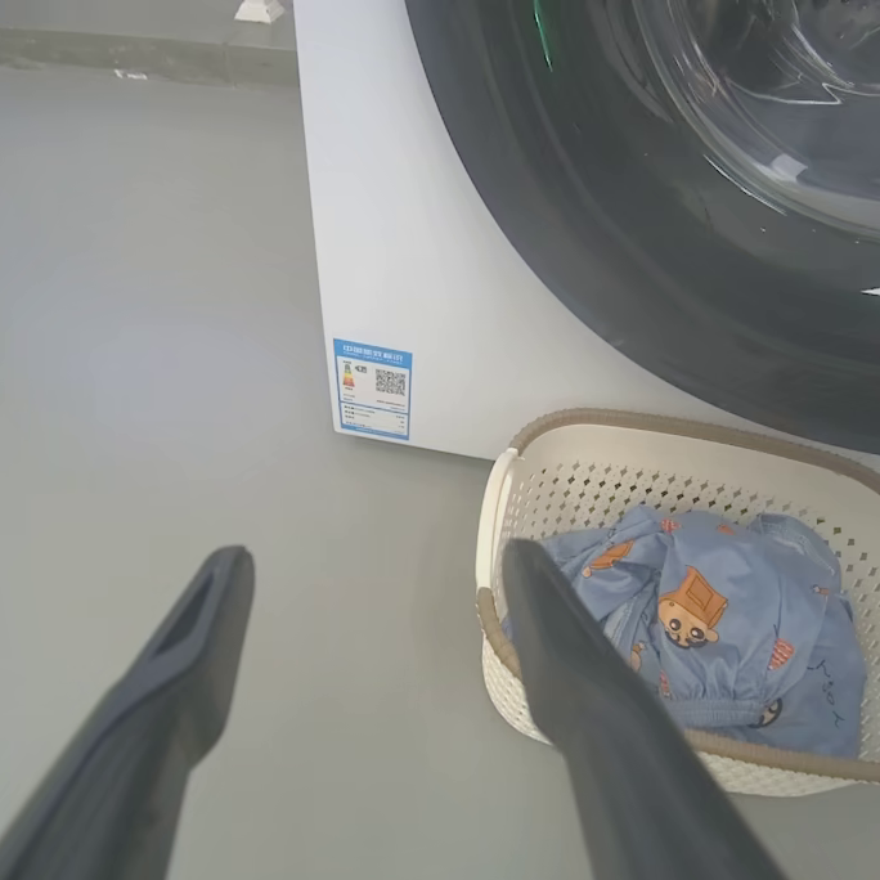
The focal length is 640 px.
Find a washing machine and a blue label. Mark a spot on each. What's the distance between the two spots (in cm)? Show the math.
Washing machine: at (408, 256), depth ≈ 42.5 cm
Blue label: at (371, 389), depth ≈ 53.6 cm
Offset across the image ≈ 8.3 cm
Depth offset = 53.6 − 42.5 = 11.1 cm
Total distance = √(offset across the image² + depth offset²) = √(8.3² + 11.1²) = 13.9 cm
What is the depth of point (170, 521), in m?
0.55
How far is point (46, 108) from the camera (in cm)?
99.9
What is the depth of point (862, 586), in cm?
43.4
